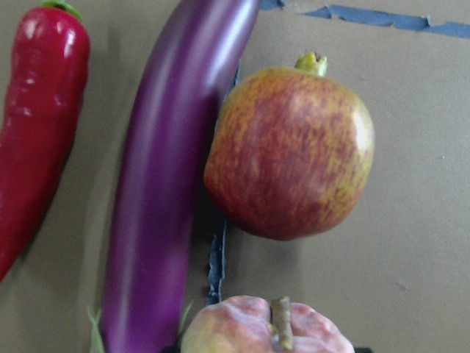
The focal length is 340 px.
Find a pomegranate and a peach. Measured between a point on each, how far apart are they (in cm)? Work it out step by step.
Pomegranate: at (290, 150), depth: about 12.3 cm
Peach: at (267, 327), depth: about 12.8 cm
Difference in the image plane: about 6.7 cm
Depth difference = 12.8 - 12.3 = 0.5 cm
Straight-line distance = sqrt(difference in the image plane^2 + depth difference^2) = sqrt(6.7^2 + 0.5^2) = 6.7 cm
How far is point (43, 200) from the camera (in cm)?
16.8
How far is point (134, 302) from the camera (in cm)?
14.9
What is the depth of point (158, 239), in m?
0.152
